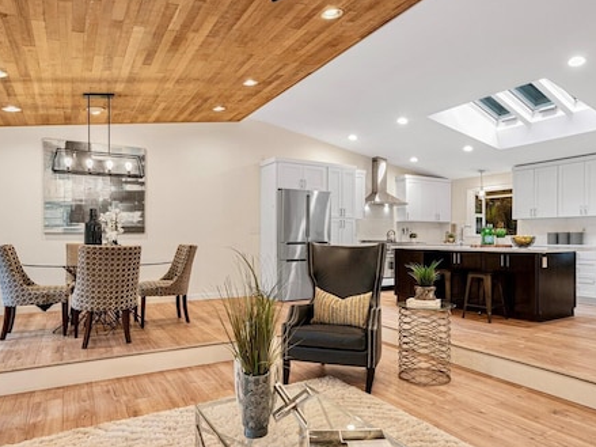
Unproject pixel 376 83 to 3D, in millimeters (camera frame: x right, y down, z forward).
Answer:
(940, -1636, 5183)

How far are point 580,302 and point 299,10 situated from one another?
5.71 meters

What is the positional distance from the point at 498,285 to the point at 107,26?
14.8ft

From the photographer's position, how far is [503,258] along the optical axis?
15.9 feet

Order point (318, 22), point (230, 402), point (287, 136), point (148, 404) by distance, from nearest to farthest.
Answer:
point (230, 402)
point (148, 404)
point (318, 22)
point (287, 136)

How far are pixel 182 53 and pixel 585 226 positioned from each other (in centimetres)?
632

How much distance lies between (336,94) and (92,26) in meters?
3.17

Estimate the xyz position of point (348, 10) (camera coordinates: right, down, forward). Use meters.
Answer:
(0.40, -1.63, 3.43)

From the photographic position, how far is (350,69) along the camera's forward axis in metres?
4.91

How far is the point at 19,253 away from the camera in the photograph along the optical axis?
18.6 feet

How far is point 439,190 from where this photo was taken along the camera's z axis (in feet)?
28.3

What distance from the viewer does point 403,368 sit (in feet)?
11.5

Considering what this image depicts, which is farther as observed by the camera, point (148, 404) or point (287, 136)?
point (287, 136)

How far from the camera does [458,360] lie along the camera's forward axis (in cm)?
363

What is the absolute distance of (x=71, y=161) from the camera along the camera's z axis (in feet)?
15.4

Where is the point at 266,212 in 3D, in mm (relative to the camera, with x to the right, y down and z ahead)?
(-476, -159, 6970)

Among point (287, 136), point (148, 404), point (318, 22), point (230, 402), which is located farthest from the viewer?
point (287, 136)

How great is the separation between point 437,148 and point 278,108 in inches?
106

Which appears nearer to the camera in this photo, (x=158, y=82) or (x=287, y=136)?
(x=158, y=82)

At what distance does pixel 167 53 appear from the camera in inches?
149

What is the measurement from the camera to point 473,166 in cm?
772

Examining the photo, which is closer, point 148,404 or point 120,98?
point 148,404

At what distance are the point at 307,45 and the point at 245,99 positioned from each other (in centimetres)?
170
